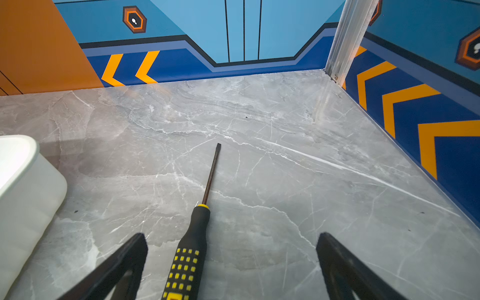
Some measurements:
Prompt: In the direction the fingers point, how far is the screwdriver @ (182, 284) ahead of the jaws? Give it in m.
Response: 0.007 metres.

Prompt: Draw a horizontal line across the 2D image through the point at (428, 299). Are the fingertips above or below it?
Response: Above.

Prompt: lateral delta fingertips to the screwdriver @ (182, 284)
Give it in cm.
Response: 3.9 centimetres left.

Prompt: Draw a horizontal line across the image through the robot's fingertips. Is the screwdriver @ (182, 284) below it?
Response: Yes.

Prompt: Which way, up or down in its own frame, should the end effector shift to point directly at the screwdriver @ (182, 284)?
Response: Down.

